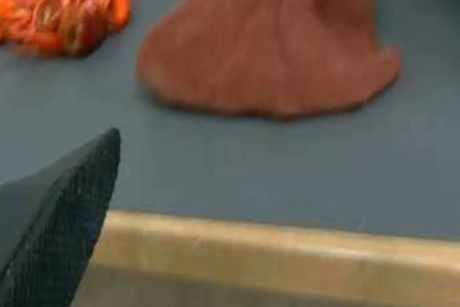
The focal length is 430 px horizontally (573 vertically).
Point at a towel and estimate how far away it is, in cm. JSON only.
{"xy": [270, 38], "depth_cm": 25.5}
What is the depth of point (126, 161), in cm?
23.4
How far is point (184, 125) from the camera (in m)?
0.25
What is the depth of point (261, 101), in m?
0.24
